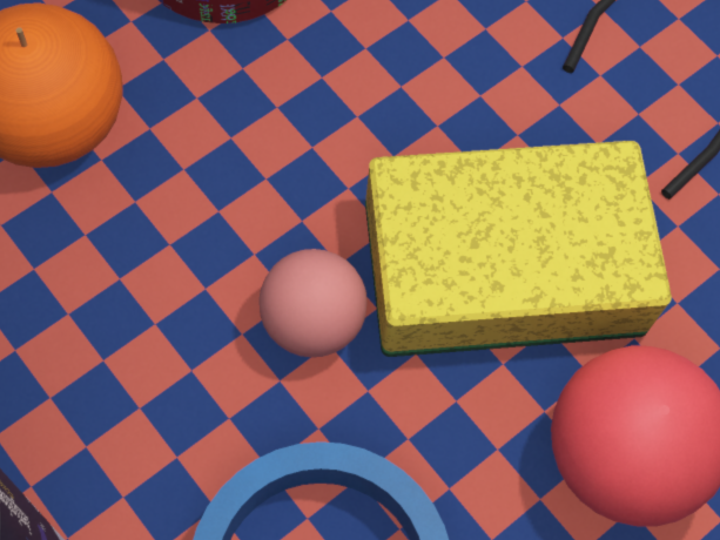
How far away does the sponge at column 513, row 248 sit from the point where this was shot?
Around 19.4 in
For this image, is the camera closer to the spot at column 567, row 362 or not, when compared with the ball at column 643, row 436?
No
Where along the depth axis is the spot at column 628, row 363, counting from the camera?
Around 18.0 in
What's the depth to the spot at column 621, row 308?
Around 19.2 in
